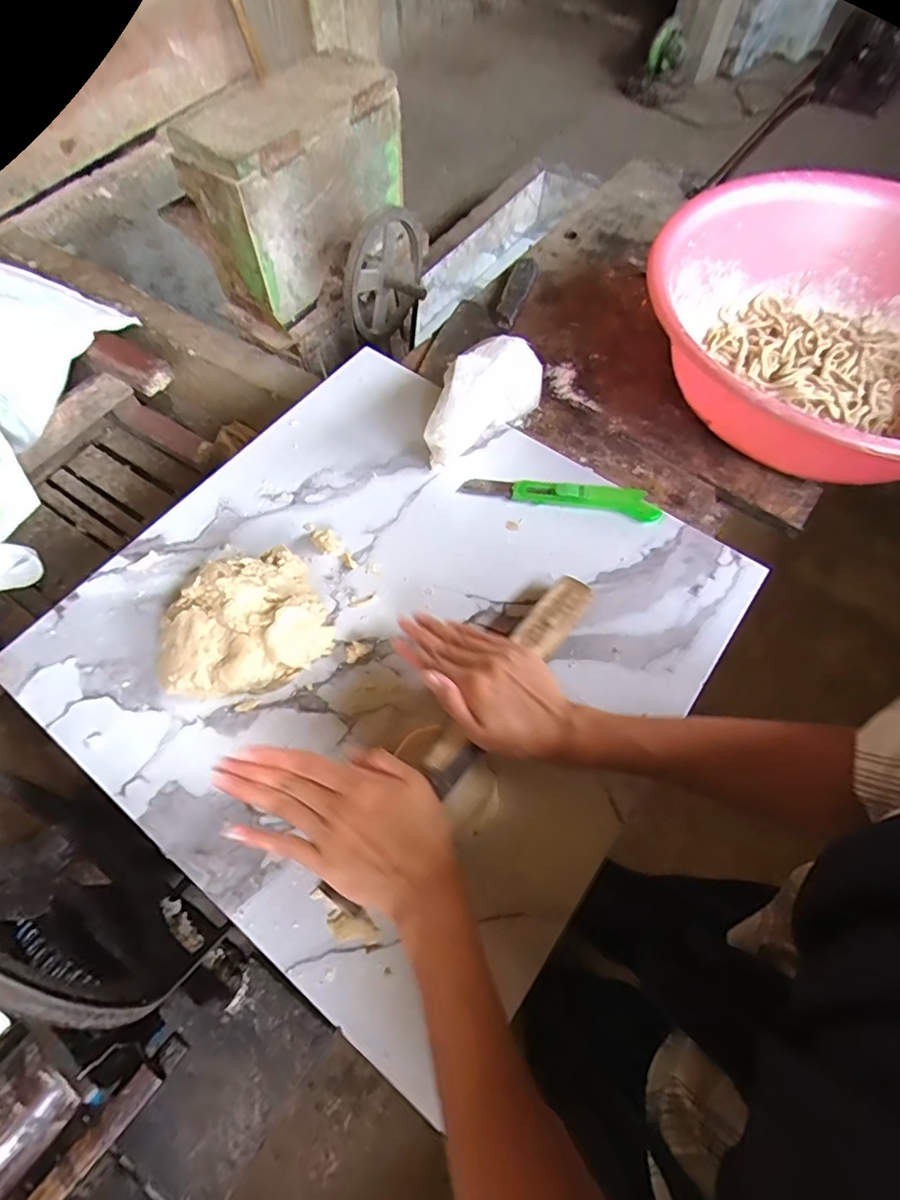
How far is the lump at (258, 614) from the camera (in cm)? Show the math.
Edge pixels: (159, 628), (335, 628)
Actual span ~ 14.2 cm
Apparent span = 335 - 159 = 176 px
Focal length ~ 540 px
Depth = focal length * actual span / apparent span = 540 * 14.2 / 176 = 43.6 cm
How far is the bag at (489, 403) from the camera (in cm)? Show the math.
Edge pixels: (423, 438), (536, 354)
Actual span ~ 13.7 cm
Apparent span = sqrt((536 - 423)**2 + (438 - 354)**2) = 141 px
Depth = focal length * actual span / apparent span = 540 * 13.7 / 141 = 52.5 cm
